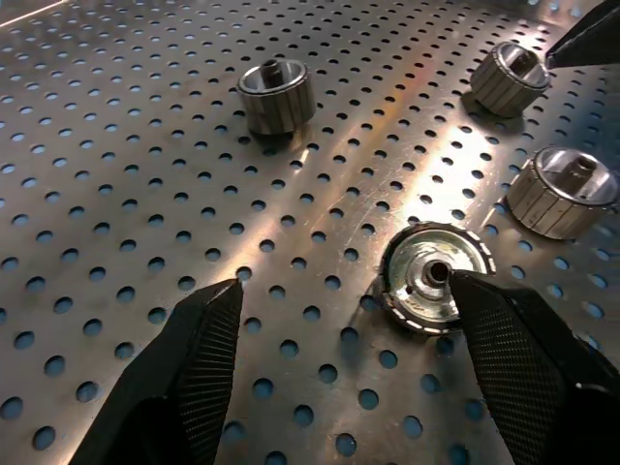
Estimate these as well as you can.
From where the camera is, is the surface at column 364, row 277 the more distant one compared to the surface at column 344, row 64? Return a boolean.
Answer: false
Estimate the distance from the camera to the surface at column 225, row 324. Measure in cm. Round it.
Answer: Maybe 9 cm.
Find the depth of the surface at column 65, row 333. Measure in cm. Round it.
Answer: Around 13 cm.
